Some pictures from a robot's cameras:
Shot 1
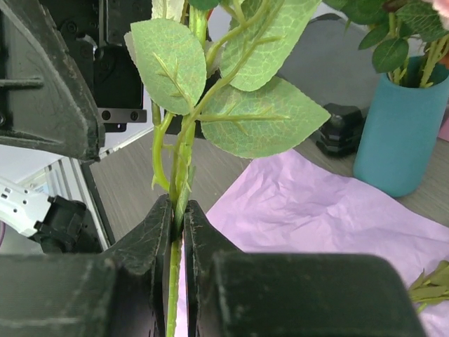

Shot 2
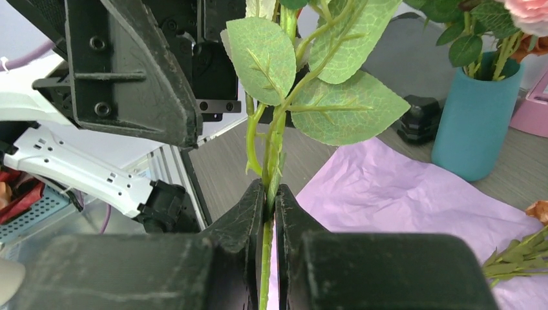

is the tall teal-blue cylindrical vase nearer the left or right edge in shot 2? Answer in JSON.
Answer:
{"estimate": "right"}
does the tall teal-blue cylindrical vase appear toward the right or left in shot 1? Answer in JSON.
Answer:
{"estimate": "right"}
